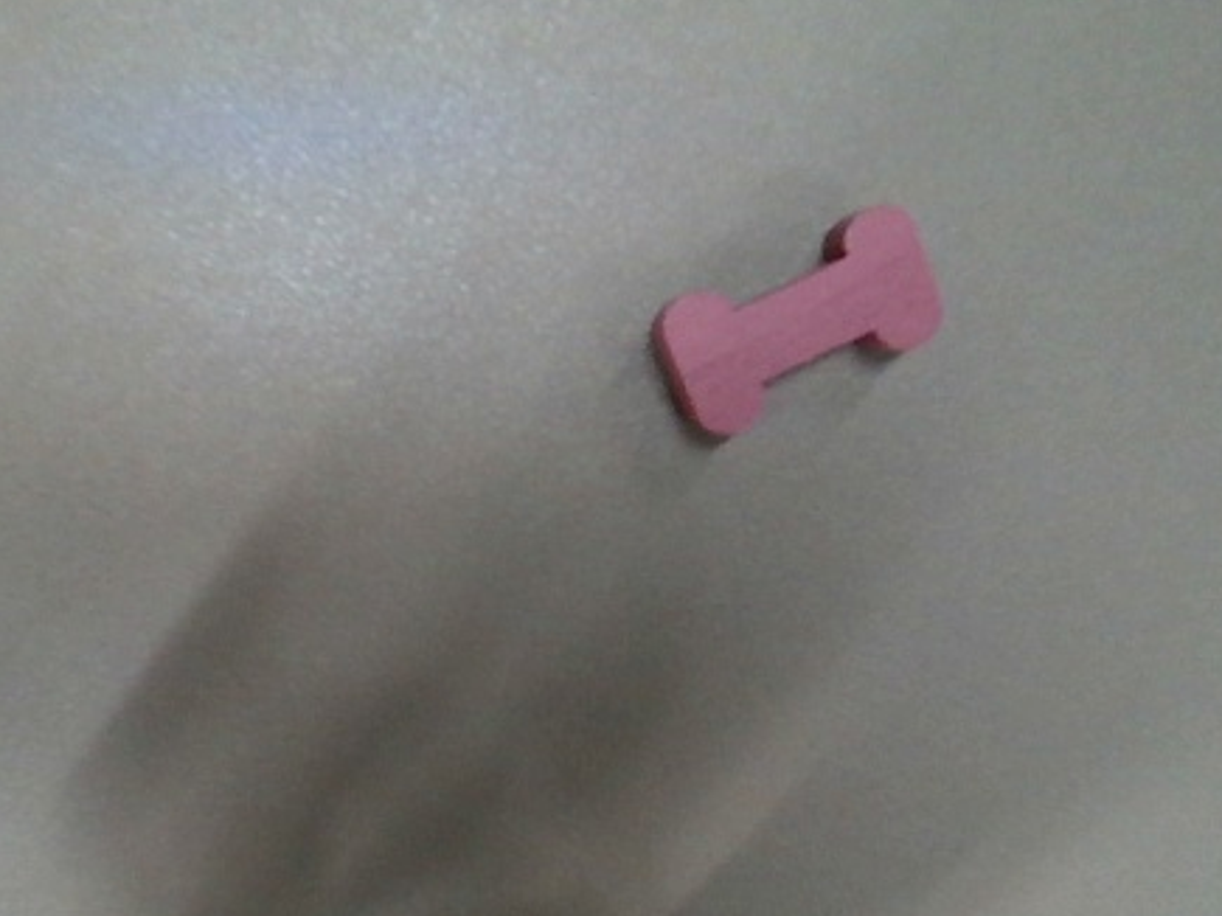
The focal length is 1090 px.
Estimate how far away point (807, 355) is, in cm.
12.8
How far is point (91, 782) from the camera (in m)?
0.140
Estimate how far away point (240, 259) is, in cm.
12.8
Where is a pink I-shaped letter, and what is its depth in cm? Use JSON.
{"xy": [796, 324], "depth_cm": 12.7}
